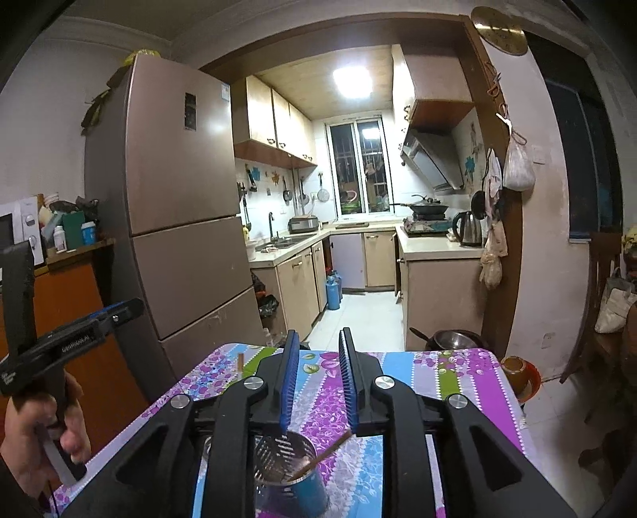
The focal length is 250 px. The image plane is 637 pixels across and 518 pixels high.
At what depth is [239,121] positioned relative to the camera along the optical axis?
1.531 metres

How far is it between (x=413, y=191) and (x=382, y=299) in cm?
141.9

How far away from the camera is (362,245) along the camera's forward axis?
110.12 inches

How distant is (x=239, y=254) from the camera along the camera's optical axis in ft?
3.529

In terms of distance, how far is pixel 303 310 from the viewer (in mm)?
1983

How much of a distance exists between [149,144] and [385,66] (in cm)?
204.5

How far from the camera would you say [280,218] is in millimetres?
2864

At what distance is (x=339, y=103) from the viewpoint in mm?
2435

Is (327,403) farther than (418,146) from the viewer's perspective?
No

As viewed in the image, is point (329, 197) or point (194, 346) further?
point (329, 197)

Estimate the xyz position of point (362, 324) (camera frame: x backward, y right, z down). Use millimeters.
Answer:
(-2236, 418, 493)

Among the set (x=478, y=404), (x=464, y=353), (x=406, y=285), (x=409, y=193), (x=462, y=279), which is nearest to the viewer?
(x=478, y=404)

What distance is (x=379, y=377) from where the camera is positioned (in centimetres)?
8.1

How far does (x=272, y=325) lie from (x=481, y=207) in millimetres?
1481

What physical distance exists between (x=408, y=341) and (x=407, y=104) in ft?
5.243

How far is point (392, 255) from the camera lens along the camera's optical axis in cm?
268.4

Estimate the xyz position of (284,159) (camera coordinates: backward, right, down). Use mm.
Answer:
(-2446, -351, -1216)
